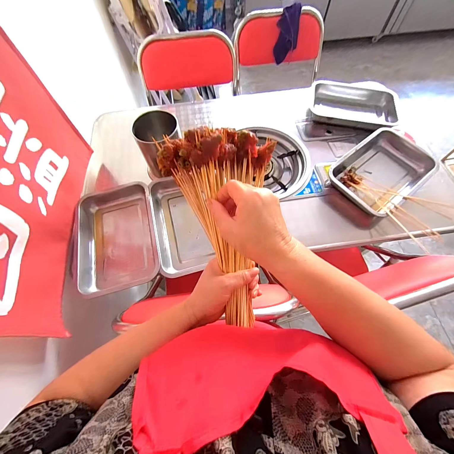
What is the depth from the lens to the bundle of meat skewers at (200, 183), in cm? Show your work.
Edges: (249, 131), (226, 324)
Physical span parallel to the image plane: about 28.7 cm
Span in pixels = sqrt((249 - 226)^2 + (324 - 131)^2) = 194 px
Focal length: about 220 px
Depth = focal length * physical span / span in pixels = 220 * 28.7 / 194 = 32.5 cm
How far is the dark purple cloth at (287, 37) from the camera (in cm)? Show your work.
Edges: (291, 4), (282, 62)
Physical span parallel to the image plane: about 27.4 cm
Span in pixels = sqrt((291 - 282)^2 + (62 - 4)^2) = 59 px
Depth = focal length * physical span / span in pixels = 220 * 27.4 / 59 = 102.2 cm
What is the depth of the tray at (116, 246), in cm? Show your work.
Edges: (119, 186), (119, 291)
Physical span parallel to the image plane: about 31.0 cm
Span in pixels = 291 - 186 = 105 px
Depth = focal length * physical span / span in pixels = 220 * 31.0 / 105 = 65.0 cm
